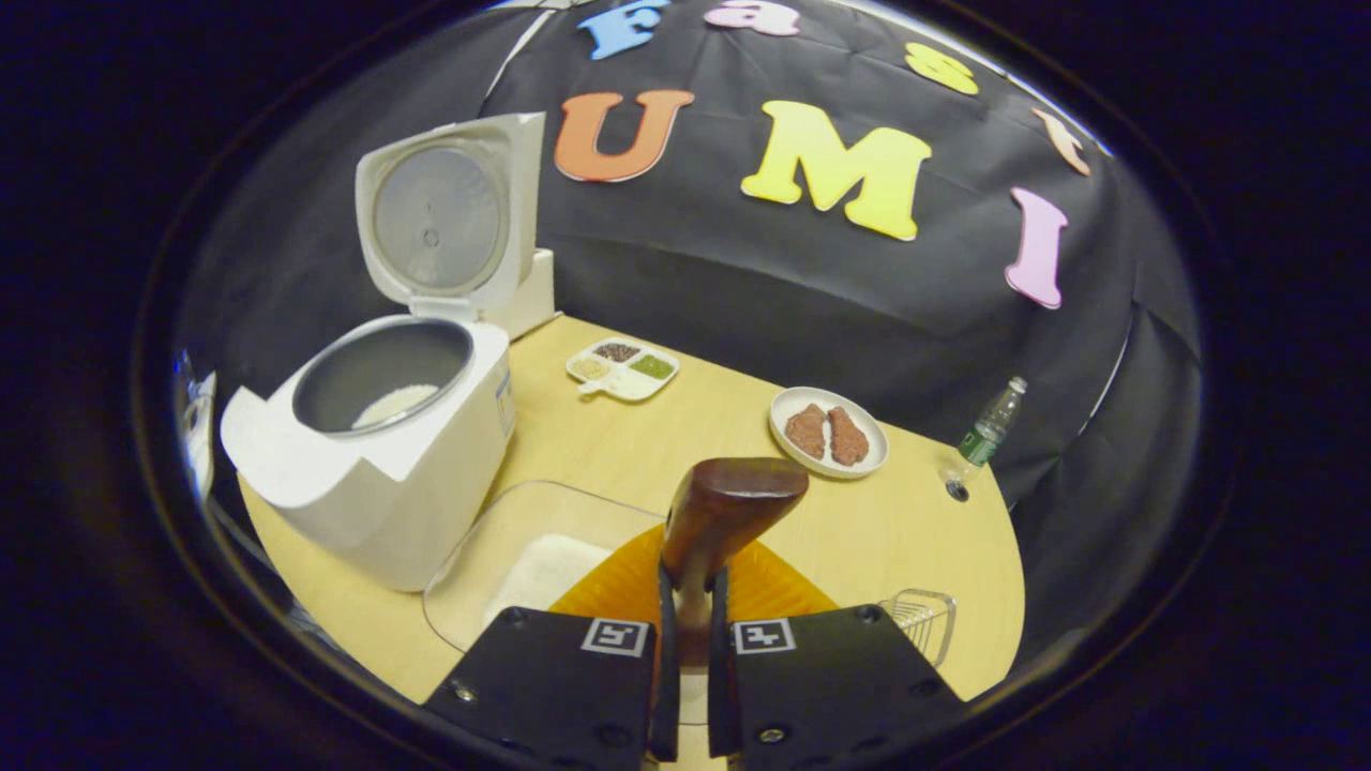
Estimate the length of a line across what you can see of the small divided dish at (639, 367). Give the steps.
Real size ≈ 17.8 cm
Opposite edges: (569, 358), (672, 378)
Size in pixels = √((672 − 569)² + (378 − 358)²) = 105 px
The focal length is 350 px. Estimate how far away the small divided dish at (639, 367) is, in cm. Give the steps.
Distance = focal length × real size / size in pixels = 350 × 17.8 / 105 = 59.3 cm
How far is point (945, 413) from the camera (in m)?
0.633
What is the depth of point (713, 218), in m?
0.606
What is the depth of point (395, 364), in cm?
29.0
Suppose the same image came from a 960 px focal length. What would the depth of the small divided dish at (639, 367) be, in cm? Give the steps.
Distance = focal length × real size / size in pixels = 960 × 17.8 / 105 = 162.7 cm
